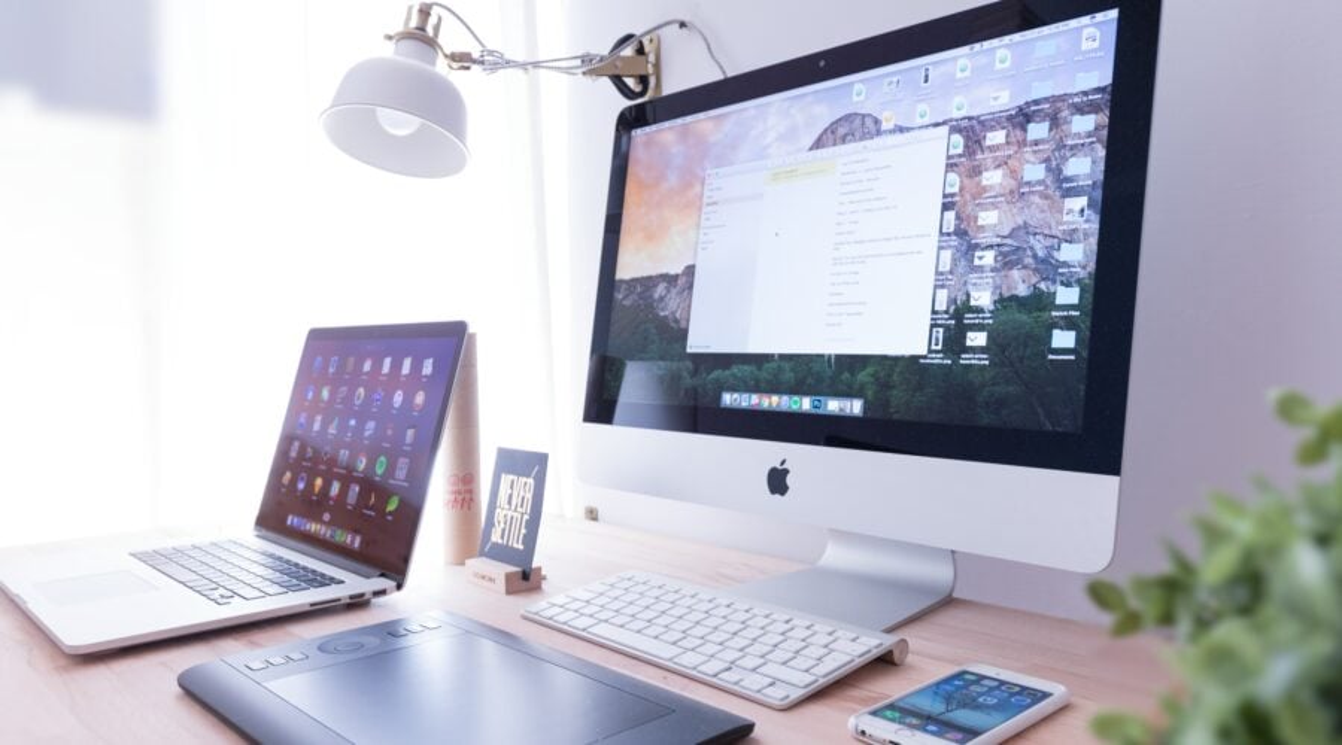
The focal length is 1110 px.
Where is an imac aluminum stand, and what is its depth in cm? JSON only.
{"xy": [865, 581], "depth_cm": 92.7}
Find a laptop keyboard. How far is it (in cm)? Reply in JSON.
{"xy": [234, 571], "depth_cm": 96.8}
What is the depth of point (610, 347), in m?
1.090
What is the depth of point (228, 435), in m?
1.323
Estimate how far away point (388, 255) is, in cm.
142.1
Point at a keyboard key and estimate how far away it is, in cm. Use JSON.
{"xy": [635, 641], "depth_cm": 79.0}
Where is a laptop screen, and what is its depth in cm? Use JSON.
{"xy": [361, 441], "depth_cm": 104.1}
